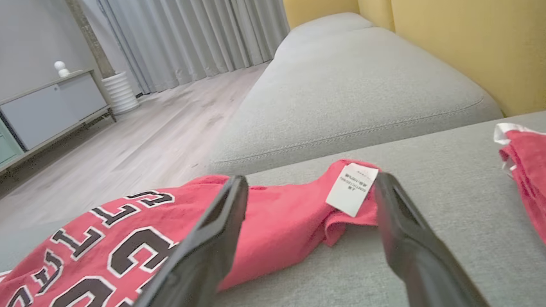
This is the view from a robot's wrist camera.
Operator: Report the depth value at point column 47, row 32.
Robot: 2.90 meters
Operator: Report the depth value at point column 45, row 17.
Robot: 2.92 meters
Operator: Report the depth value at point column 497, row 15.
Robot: 0.49 meters
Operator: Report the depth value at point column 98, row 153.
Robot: 2.23 meters
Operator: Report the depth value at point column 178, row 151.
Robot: 1.78 meters
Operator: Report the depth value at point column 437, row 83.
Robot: 0.57 meters
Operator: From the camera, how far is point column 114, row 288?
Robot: 0.23 meters
